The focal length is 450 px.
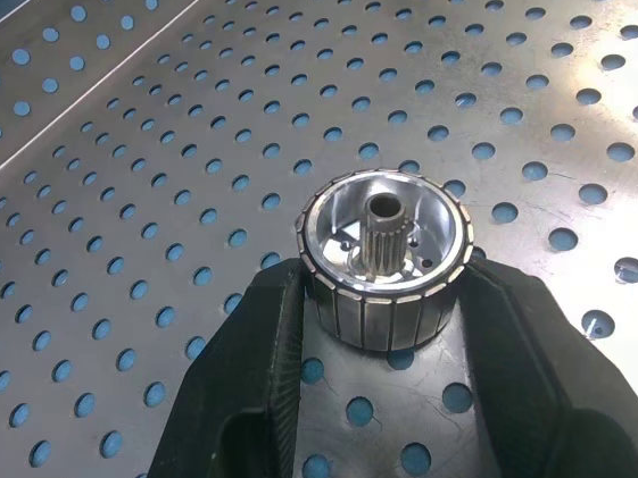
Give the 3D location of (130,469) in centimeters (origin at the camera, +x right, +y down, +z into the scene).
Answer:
(-4.5, 5.5, 10.6)

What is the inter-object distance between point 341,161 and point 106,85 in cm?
12.8

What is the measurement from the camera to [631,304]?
94 mm

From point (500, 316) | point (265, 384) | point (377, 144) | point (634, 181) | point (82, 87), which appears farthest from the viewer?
point (82, 87)

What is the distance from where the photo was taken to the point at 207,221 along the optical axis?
0.141 meters

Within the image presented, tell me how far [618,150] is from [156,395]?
0.452ft

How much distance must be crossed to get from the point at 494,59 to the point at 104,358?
15.1 cm

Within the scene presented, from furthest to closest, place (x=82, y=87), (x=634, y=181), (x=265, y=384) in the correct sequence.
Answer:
(x=82, y=87) → (x=634, y=181) → (x=265, y=384)

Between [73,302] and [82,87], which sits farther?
[82,87]

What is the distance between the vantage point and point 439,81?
0.478 ft

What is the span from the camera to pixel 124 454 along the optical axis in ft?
0.354

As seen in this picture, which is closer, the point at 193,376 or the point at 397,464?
the point at 193,376

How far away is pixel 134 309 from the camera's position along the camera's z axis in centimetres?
13.0

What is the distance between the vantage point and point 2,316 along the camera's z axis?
14.4 centimetres

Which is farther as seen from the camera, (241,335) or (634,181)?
(634,181)

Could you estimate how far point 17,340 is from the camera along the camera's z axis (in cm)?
13.7

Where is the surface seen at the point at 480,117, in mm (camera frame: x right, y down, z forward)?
(49, -37, 133)

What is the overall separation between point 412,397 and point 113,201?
0.122 m

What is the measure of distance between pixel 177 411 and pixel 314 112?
114 millimetres

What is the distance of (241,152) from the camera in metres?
0.153

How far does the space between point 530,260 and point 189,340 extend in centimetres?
8.9

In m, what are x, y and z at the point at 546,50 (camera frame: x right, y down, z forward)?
(0.074, -0.061, 0.140)

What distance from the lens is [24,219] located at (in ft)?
0.549
